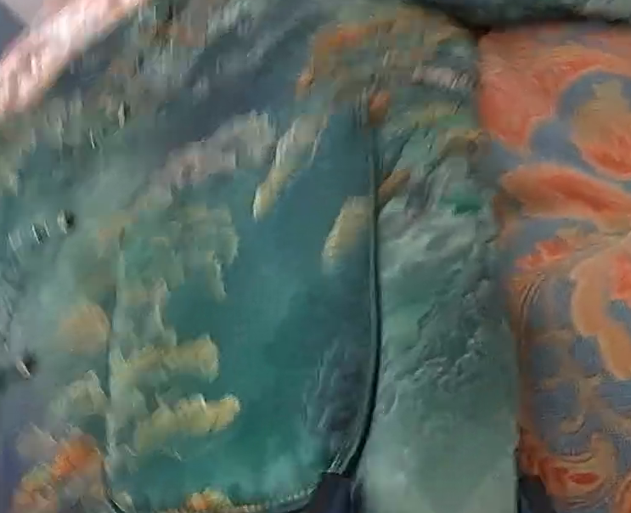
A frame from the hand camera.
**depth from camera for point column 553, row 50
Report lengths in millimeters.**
193 mm

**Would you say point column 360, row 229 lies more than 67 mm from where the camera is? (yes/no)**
yes

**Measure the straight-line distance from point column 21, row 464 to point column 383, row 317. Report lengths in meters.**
0.196 m

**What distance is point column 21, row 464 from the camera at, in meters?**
0.206 m

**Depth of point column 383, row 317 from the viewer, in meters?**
0.123 m

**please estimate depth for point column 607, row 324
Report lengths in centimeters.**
11.9 cm

